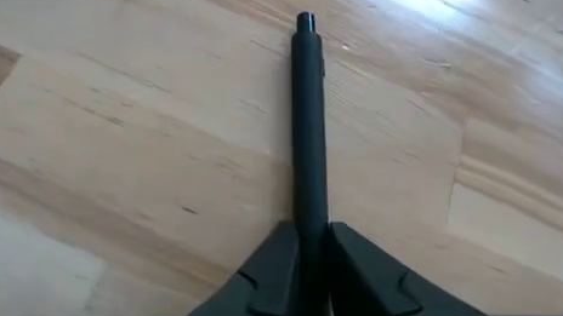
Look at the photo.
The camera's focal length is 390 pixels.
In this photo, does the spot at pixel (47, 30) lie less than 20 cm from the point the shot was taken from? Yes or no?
Yes

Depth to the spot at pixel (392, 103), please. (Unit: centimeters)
I'd say 13.8 cm.

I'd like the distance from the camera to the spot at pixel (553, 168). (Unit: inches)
Estimated at 5.7 in.

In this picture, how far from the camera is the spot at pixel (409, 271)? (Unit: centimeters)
Depth: 7.5 cm.

